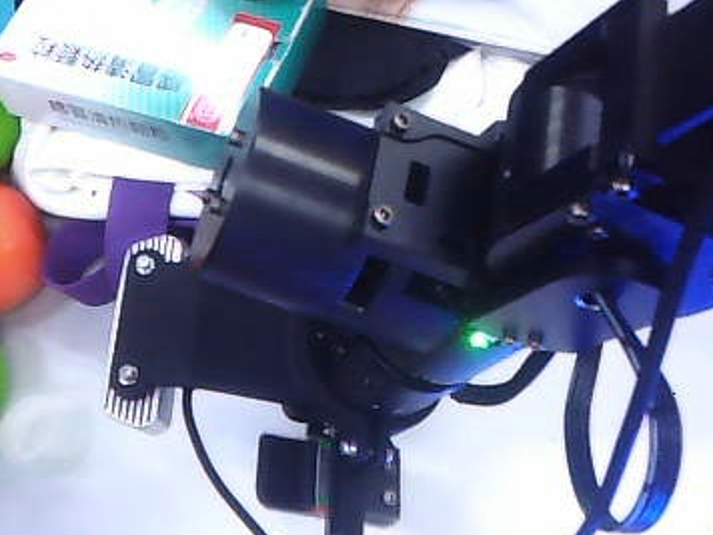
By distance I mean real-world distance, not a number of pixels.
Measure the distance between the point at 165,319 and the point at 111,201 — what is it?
150mm

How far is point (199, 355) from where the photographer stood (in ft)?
1.047

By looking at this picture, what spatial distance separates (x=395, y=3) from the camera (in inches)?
18.98

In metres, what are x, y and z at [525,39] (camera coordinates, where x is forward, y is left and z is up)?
(0.464, -0.085, 0.115)

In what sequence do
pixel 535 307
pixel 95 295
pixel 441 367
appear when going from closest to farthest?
pixel 535 307 < pixel 441 367 < pixel 95 295

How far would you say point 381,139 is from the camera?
244 millimetres

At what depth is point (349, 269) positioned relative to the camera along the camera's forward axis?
9.83 inches

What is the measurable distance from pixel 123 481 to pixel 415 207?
286 mm

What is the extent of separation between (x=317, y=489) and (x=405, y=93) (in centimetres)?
21.9

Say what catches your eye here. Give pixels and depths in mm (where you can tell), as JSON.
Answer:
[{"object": "transparent tape", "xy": [41, 435]}, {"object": "medicine box", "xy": [155, 59], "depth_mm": 437}]

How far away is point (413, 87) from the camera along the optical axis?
0.470 m

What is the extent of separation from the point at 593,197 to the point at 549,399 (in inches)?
9.69

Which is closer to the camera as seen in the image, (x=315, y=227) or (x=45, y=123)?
(x=315, y=227)

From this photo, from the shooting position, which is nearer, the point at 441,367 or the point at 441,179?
the point at 441,179

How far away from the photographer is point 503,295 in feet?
0.771

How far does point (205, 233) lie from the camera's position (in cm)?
25.8

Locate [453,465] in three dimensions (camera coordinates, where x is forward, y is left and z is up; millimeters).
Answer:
(424, -44, -90)

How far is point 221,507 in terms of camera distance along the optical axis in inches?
17.38
